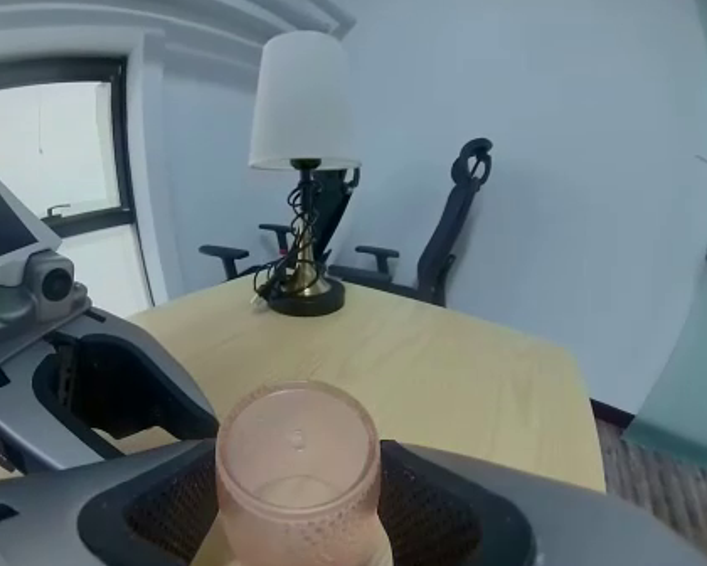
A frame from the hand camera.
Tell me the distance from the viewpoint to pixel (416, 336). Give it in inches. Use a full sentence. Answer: The distance between the lens and pixel (416, 336) is 13.1 inches.
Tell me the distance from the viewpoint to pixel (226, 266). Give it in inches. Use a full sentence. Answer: The distance between the lens and pixel (226, 266) is 39.9 inches.
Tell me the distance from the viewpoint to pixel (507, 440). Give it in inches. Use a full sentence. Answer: The distance between the lens and pixel (507, 440) is 7.1 inches.
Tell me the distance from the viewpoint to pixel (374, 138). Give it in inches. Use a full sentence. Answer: The distance between the lens and pixel (374, 138) is 54.4 inches.
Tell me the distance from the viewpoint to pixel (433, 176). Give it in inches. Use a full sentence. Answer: The distance between the lens and pixel (433, 176) is 50.8 inches.
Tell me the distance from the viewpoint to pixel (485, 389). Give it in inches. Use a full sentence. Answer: The distance between the lens and pixel (485, 389) is 9.5 inches.
